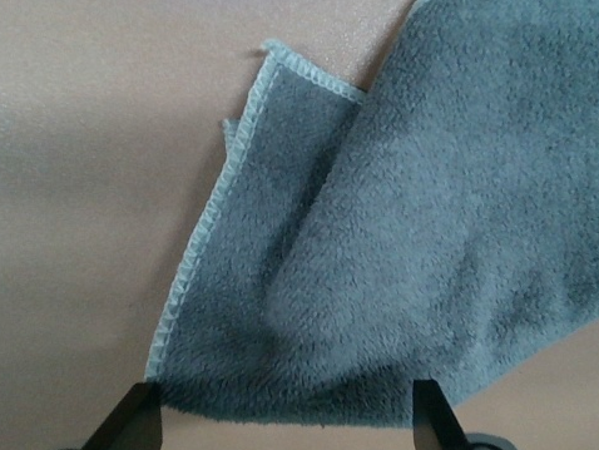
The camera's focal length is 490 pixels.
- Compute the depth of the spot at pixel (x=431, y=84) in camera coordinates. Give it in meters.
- 0.155 m.
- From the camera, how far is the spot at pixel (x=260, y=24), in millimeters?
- 153 mm.
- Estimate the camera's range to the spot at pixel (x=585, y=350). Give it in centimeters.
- 19.1 cm.
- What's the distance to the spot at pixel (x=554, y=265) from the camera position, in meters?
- 0.177 m.
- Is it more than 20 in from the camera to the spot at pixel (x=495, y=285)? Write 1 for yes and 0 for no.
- 0
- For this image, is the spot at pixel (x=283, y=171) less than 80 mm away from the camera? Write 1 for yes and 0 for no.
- 0
